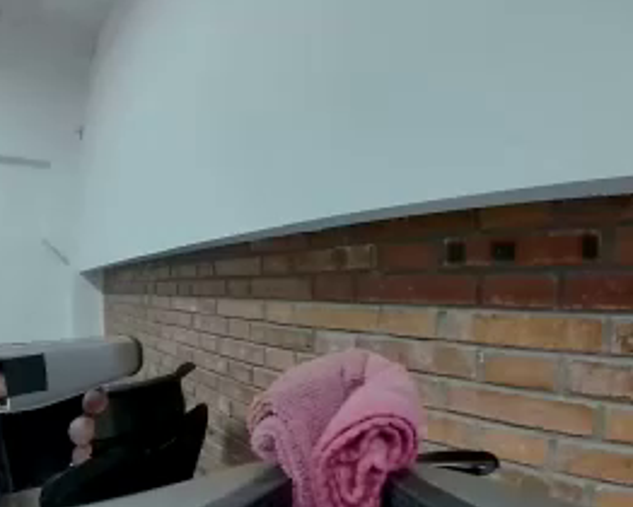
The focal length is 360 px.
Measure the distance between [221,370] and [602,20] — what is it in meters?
1.132

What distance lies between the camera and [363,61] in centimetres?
50.7

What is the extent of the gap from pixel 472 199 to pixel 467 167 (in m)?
0.039

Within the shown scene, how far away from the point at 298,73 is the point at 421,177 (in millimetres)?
321

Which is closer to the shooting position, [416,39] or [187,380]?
[416,39]

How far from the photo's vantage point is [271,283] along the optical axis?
89.0 cm

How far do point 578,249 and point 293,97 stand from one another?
0.509m

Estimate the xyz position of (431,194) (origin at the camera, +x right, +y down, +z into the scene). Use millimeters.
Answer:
(139, -73, 432)

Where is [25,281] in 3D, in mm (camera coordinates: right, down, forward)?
(-1828, 140, 1977)

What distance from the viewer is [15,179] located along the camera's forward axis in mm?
1979

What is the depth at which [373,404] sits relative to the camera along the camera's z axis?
9.7 cm

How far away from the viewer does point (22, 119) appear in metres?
2.005

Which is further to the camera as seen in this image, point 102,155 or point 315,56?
point 102,155

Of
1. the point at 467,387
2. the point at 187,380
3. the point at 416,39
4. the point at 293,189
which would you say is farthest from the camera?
the point at 187,380

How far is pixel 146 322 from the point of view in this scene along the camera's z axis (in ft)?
5.061

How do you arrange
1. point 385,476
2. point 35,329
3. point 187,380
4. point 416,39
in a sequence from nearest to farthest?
point 385,476, point 416,39, point 187,380, point 35,329

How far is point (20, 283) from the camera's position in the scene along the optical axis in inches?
76.93

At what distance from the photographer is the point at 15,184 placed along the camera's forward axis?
6.496 ft

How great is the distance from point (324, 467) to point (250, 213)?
63.8 centimetres

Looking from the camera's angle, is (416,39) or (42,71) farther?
(42,71)

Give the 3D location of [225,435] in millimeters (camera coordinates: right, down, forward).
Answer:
(-283, 554, 1029)

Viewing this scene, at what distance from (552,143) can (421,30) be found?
9.26 inches

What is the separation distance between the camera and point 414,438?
0.093 m
